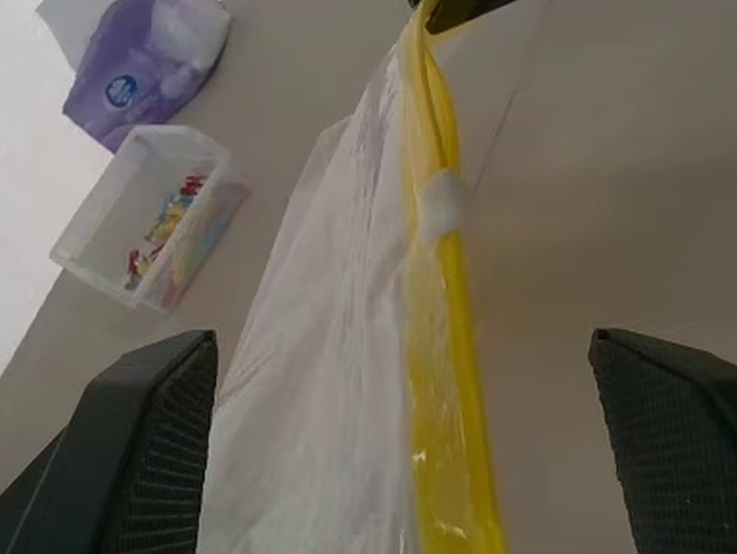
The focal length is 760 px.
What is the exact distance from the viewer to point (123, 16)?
0.577m

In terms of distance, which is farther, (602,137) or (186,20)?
(186,20)

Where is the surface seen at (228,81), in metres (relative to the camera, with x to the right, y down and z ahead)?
(-0.103, -0.144, 0.558)

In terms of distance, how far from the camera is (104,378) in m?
0.080

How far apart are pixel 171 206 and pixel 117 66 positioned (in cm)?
17.3

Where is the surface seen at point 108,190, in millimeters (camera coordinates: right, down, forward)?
(-171, -56, 490)

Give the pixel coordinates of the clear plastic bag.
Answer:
(364, 464)

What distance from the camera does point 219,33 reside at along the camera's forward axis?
0.601 m

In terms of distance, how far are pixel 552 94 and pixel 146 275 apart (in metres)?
0.245

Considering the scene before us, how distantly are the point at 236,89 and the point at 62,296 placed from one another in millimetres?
207

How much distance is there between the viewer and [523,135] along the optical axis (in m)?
0.282

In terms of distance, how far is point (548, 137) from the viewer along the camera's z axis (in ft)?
0.890

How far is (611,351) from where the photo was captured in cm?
10.1

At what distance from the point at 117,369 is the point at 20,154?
30.54 inches

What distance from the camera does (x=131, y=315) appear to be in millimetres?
463

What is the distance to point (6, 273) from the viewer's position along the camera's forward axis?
77.5cm
